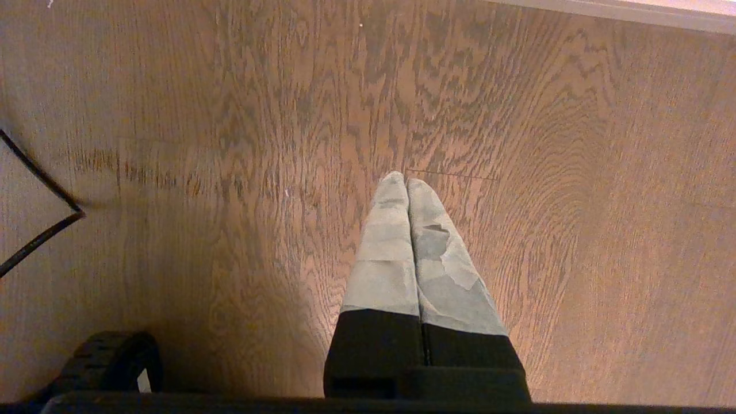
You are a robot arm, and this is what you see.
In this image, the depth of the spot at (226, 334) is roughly 590 millimetres.
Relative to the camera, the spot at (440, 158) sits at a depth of 530 millimetres.
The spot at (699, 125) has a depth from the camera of 527 millimetres.
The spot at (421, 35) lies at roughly 488 millimetres from the camera.
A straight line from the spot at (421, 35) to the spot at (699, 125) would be 424 millimetres long.
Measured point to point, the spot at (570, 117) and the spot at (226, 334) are 616 millimetres apart.
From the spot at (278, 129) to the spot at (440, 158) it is 232 millimetres.
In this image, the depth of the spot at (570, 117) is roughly 520 millimetres.
